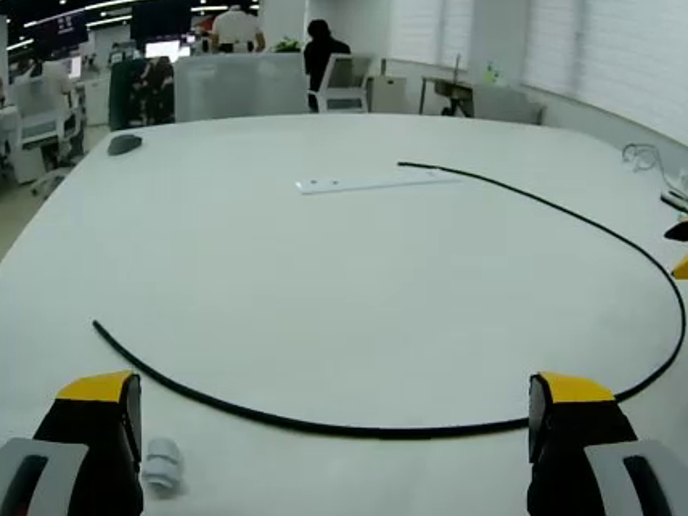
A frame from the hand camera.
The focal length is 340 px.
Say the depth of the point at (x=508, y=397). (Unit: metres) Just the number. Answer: 0.220
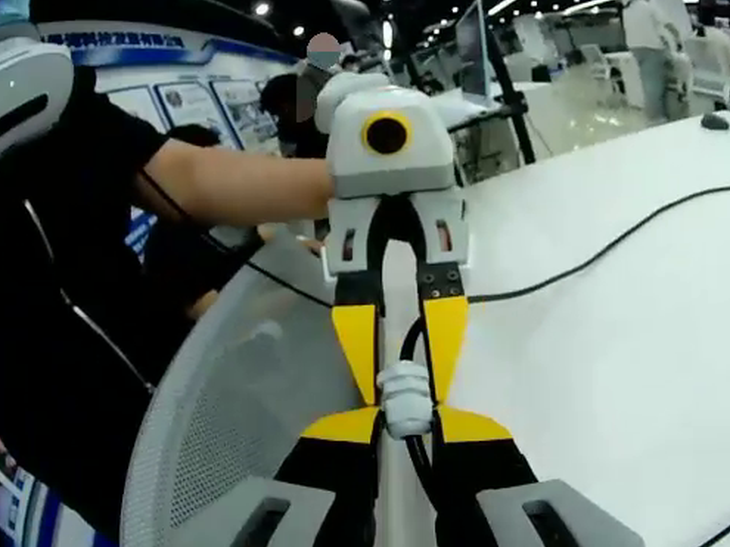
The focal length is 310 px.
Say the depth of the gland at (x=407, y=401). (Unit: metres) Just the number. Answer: 0.110
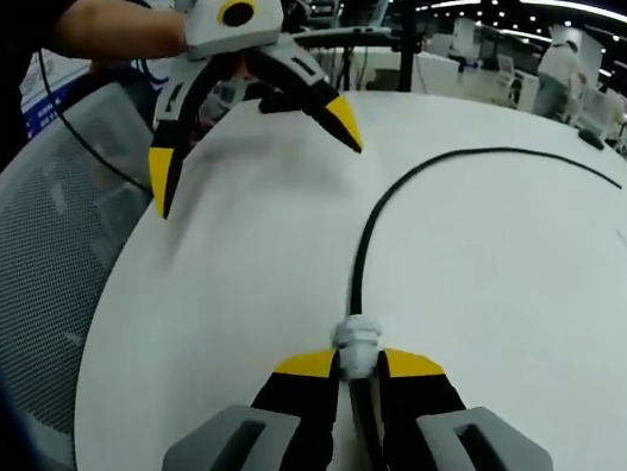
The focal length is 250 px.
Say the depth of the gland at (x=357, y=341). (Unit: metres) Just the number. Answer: 0.110
